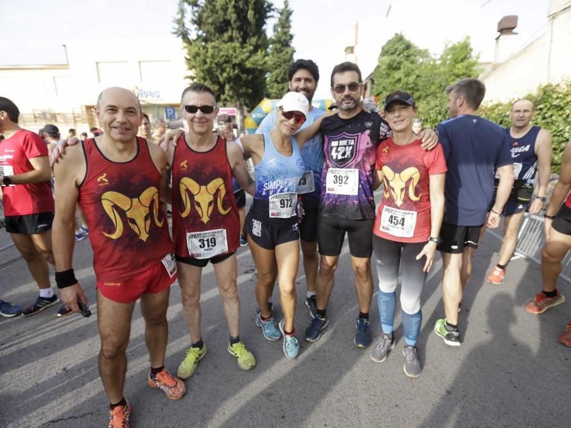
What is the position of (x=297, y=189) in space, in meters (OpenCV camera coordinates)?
(0.11, -0.21, 2.58)

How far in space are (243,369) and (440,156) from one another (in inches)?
92.3

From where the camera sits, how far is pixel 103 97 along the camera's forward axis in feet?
6.08

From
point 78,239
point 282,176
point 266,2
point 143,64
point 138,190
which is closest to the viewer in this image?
point 138,190

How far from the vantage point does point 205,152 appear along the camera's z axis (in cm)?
225

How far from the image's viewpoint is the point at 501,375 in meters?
2.37

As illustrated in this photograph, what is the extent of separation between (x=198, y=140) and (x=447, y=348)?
2.83 meters

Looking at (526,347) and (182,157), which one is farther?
(526,347)

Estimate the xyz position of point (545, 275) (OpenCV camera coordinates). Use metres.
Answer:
(2.84, 0.67, 3.15)

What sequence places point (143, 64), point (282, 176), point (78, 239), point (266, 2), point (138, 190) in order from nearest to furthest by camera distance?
point (138, 190) → point (282, 176) → point (78, 239) → point (266, 2) → point (143, 64)

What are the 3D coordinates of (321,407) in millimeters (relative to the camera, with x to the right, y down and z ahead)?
(265, 1409, 2179)

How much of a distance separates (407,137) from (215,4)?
24212 millimetres

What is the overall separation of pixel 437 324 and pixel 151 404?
8.66 feet

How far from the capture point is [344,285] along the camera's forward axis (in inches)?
157

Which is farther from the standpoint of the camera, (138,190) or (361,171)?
(361,171)

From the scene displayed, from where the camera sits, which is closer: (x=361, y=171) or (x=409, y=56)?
(x=361, y=171)

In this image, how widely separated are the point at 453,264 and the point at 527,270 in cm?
257

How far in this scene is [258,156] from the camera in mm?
2498

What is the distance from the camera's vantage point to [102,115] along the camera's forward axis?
73.3 inches

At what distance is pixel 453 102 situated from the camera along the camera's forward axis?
8.98 feet

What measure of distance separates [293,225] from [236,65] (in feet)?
70.8

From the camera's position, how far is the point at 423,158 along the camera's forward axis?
220 centimetres

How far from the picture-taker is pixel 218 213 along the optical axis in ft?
7.67
